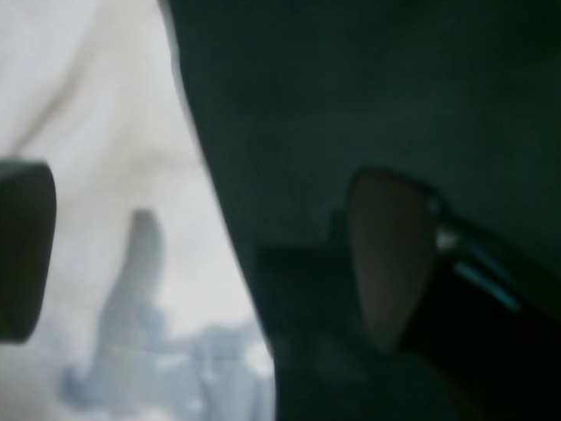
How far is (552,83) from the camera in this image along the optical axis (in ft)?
0.66

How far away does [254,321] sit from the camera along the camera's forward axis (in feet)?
0.66

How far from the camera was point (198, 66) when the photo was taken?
199 mm

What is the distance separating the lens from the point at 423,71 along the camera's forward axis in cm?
20.2

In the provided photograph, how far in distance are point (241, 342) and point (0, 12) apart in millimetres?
204

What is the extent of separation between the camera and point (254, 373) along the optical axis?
0.20 meters

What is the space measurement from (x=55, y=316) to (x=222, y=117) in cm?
12.9

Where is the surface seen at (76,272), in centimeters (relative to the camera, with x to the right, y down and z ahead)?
(-10.1, 3.1, 19.5)

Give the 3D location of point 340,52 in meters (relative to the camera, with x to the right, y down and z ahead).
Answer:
(0.025, -0.071, 0.201)

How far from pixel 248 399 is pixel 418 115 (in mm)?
150

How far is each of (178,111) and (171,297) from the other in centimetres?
8.9

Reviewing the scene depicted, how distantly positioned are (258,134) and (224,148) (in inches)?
0.69

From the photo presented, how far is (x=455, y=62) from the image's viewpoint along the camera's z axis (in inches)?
7.96

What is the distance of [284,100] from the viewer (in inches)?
7.90

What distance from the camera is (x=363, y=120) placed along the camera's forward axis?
7.93 inches

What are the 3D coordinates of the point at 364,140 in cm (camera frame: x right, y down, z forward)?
(3.6, -3.1, 20.1)

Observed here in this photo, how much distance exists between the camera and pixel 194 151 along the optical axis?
0.20 m

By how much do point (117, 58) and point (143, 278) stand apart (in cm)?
10.8
